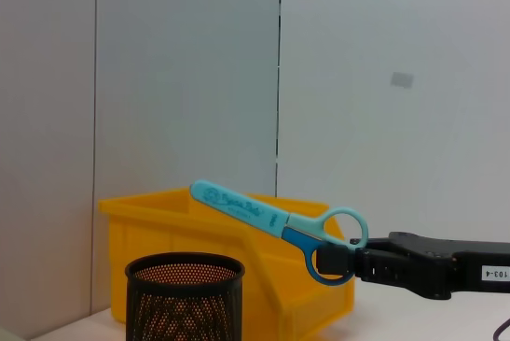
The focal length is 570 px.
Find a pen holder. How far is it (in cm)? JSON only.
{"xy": [186, 300], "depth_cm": 35.4}
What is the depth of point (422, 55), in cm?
82.3
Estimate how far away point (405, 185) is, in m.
0.836
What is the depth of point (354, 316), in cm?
60.3
